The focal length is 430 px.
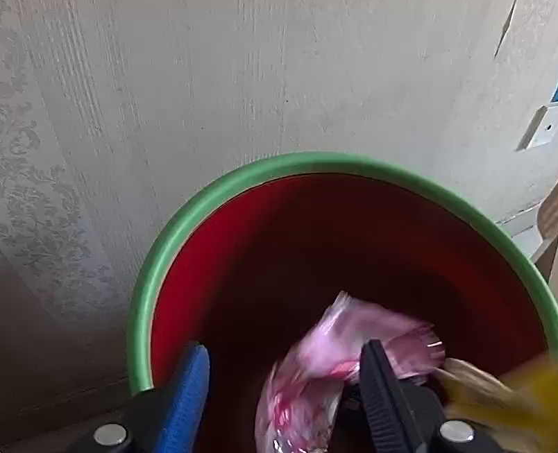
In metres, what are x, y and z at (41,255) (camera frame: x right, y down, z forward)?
(-0.205, 0.023, 0.330)

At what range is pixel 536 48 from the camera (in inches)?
16.45

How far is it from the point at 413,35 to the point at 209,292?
27.2 centimetres

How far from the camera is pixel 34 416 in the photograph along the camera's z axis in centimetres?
51.8

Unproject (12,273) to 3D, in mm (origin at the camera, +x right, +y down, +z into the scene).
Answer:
(-237, 39, 327)

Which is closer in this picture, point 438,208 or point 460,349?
point 438,208

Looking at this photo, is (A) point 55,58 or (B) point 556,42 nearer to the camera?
(A) point 55,58

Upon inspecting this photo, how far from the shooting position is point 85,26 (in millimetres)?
216

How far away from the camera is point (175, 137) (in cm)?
31.1

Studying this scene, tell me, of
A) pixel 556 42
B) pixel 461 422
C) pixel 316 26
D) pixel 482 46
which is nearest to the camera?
pixel 461 422

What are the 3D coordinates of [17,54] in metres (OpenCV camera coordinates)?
(-0.155, -0.104, 0.206)

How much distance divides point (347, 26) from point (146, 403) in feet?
0.98

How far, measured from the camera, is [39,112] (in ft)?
0.79

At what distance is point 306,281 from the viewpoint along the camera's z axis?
354 mm

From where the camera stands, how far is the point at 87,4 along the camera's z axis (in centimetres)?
20.6

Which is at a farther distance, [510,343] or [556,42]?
[556,42]

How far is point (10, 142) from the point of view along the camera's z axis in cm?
24.4

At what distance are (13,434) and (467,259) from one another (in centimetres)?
69.0

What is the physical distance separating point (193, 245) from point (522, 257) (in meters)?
0.20

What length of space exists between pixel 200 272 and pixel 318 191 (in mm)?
95

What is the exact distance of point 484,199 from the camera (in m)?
0.66

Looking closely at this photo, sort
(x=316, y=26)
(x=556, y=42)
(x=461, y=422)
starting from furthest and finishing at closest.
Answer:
(x=556, y=42), (x=316, y=26), (x=461, y=422)

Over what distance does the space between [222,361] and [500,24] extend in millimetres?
422
